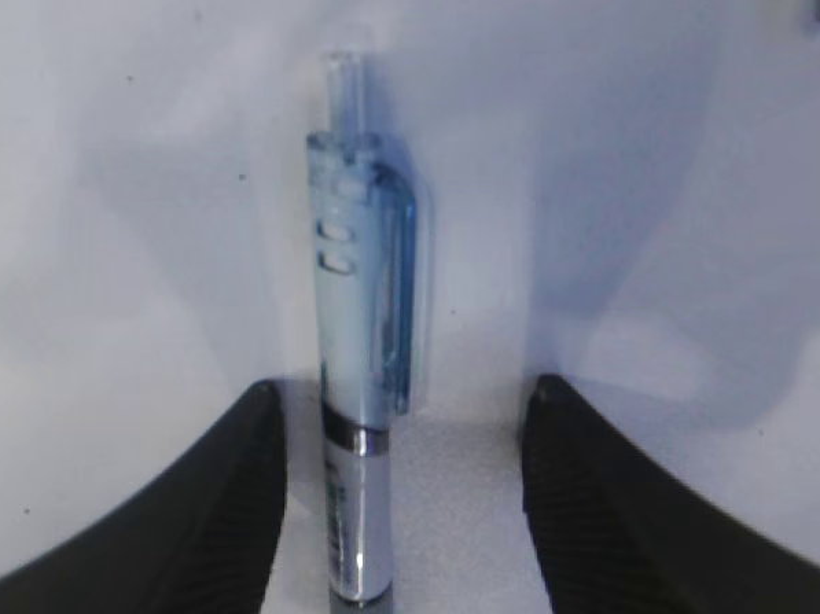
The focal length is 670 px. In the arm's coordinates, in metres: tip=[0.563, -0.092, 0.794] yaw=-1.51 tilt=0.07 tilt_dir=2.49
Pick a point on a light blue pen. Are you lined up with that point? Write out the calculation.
Light blue pen: pixel (363, 201)
Where the gripper would land: (400, 399)
Offset right in the image ~ -0.005 m
Offset up in the image ~ 0.041 m
Image right, in the arm's axes = (cos(yaw), sin(yaw)) = (cos(-1.51), sin(-1.51)) = (0.061, -0.998)
Image up, in the arm's axes = (-sin(yaw), cos(yaw)) = (0.998, 0.061)
Move = offset right * image right + offset up * image up = -0.005 * (0.061, -0.998) + 0.041 * (0.998, 0.061) = (0.041, 0.007) m
Goal = tip + move = (0.563, -0.092) + (0.041, 0.007) = (0.604, -0.085) m
Distance to move = sqrt(0.041**2 + 0.007**2) = 0.042 m
Lined up (within 0.02 m)? 0.042 >= 0.02, so no
